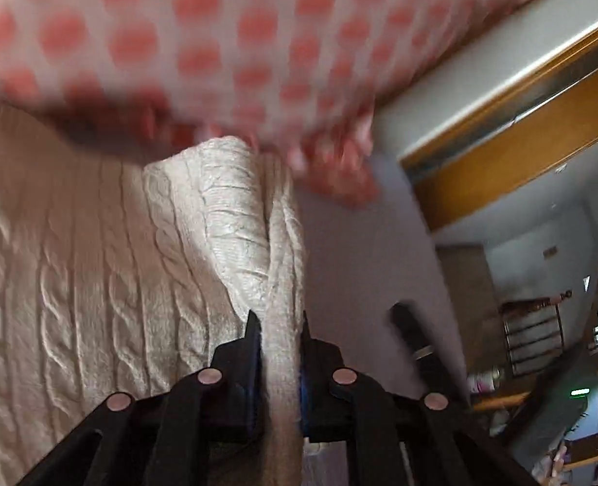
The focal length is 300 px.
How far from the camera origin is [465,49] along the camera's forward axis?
0.321m

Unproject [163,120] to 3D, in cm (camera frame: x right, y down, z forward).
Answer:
(-10.5, -9.7, 20.3)

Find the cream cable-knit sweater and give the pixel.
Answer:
(51,279)

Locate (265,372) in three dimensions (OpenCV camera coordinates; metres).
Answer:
(-0.010, 0.041, 0.088)

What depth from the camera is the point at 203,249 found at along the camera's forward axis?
0.135 m

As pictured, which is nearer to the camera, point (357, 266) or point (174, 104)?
point (174, 104)

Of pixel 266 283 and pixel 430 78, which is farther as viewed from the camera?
pixel 430 78

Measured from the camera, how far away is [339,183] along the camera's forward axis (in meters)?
0.330

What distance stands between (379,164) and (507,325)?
12.429 ft

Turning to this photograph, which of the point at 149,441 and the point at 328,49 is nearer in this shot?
the point at 149,441

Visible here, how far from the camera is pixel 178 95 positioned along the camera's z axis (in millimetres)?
180

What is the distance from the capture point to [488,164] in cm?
121.3

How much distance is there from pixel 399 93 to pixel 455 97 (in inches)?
5.83

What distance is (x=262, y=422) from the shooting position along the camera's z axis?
7.8cm

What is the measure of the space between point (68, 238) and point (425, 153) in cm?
65.5

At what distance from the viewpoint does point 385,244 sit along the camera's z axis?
35.1cm

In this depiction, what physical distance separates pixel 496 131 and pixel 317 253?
1.442 m

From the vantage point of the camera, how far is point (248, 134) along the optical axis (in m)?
0.255
